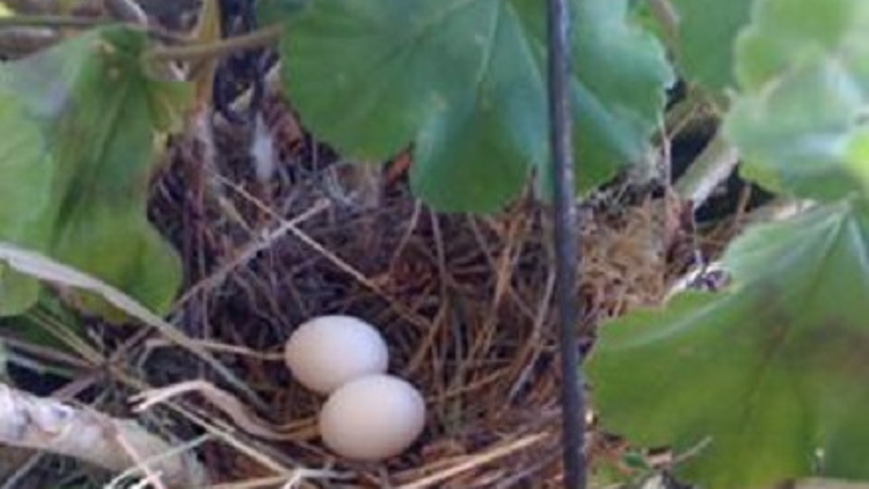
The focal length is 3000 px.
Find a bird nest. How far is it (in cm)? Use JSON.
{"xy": [440, 334], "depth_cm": 86.7}
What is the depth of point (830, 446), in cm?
69.2
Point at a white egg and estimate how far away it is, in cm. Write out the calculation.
Position in the image: (372, 418)
Opposite edges: (321, 432), (424, 404)
Span in pixels = √((424 − 321)² + (432 − 404)²) = 107 px
Real span ≈ 2.9 cm
Depth = focal length × real span ÷ span in pixels = 3000 × 2.9 ÷ 107 = 81.3 cm
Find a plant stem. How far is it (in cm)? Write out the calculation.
Position in the image: (219, 46)
Opposite edges: (150, 58), (283, 30)
Span in pixels = √((283 − 150)² + (58 − 30)²) = 136 px
Real span ≈ 3.6 cm
Depth = focal length × real span ÷ span in pixels = 3000 × 3.6 ÷ 136 = 79.4 cm
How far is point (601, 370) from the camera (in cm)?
71.4
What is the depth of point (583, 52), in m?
0.76
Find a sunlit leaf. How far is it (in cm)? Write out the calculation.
Position in the image: (106, 158)
Opposite edges: (86, 34), (130, 295)
Span in pixels = √((130 − 86)² + (295 − 34)²) = 265 px
Real span ≈ 7.0 cm
Depth = focal length × real span ÷ span in pixels = 3000 × 7.0 ÷ 265 = 79.2 cm
